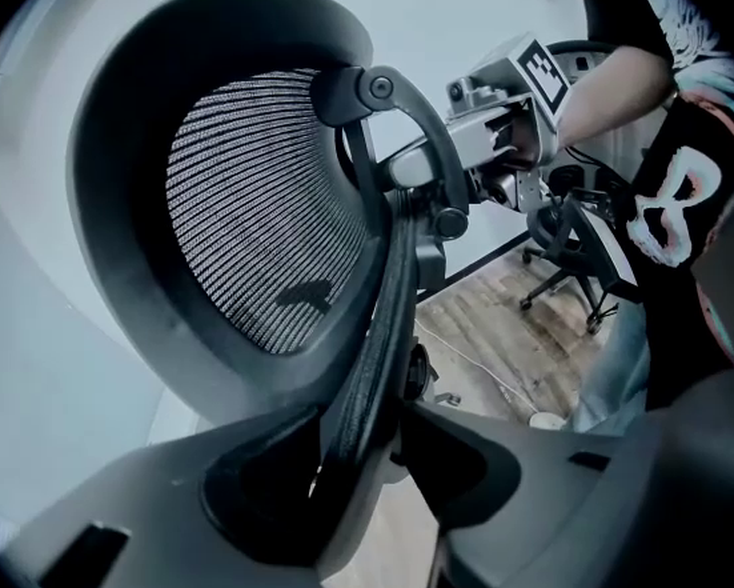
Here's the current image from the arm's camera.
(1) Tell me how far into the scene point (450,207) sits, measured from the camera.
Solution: It's 13.6 cm away.
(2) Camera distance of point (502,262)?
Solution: The camera is 116.8 cm from point (502,262).
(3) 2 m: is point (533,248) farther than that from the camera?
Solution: No.
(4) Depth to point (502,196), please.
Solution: Roughly 16.1 cm from the viewpoint.
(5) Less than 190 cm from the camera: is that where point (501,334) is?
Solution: Yes.
